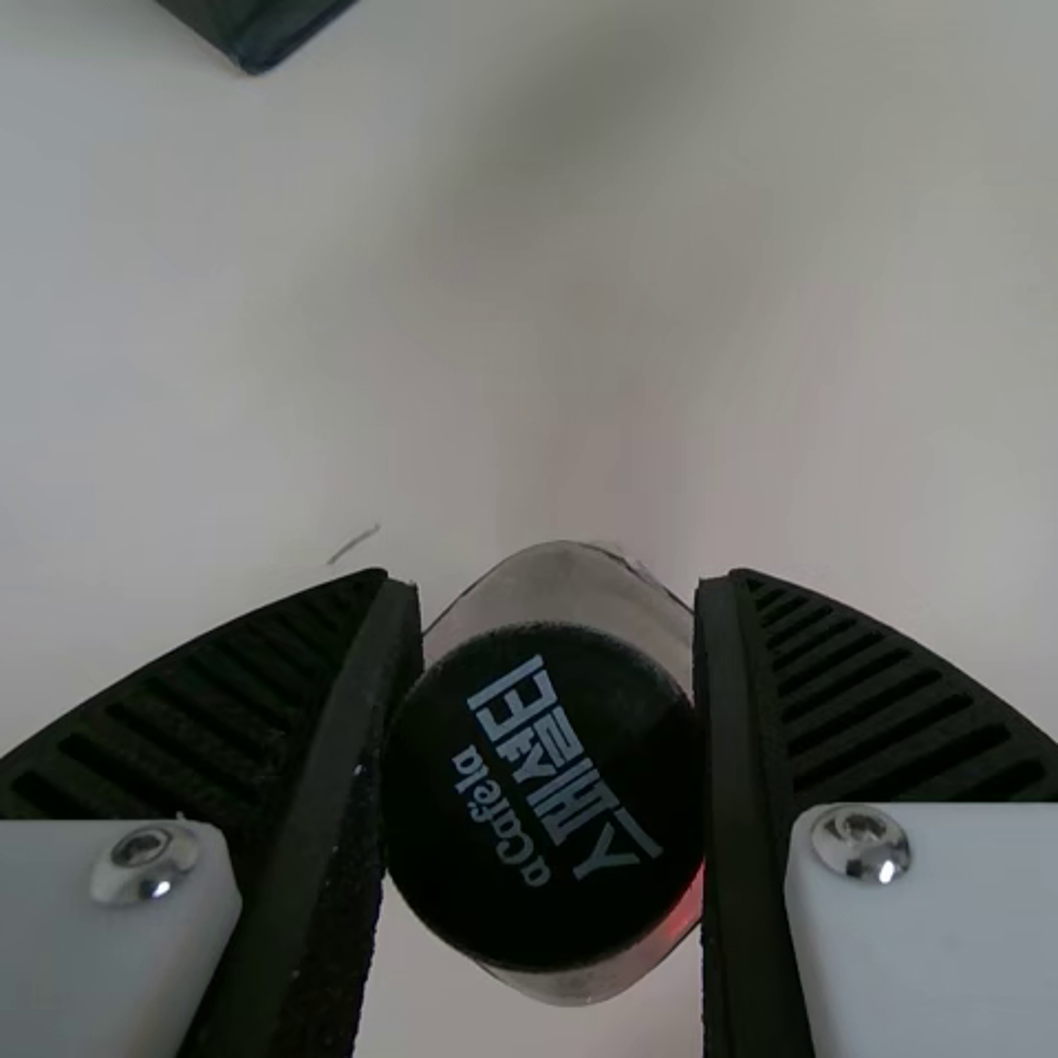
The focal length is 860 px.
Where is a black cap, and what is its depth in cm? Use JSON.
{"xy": [541, 754], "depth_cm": 9.9}
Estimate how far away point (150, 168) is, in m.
0.357
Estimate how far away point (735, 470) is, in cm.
32.4
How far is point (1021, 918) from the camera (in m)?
0.062
